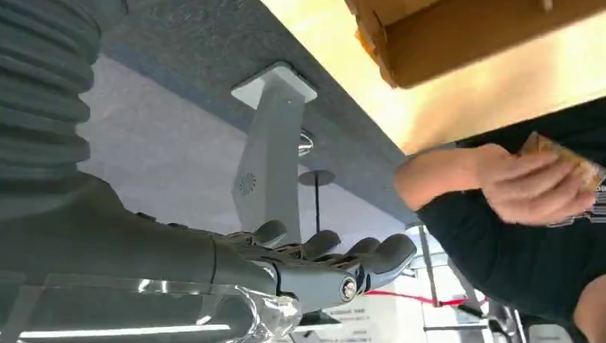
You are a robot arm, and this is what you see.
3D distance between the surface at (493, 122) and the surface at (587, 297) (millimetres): 417
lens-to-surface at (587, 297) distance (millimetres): 637
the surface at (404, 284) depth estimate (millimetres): 6083
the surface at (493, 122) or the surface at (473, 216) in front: surface at (493, 122)
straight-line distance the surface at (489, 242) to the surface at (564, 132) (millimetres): 281
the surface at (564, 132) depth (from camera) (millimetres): 678
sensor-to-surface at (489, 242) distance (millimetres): 689
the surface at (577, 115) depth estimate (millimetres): 676
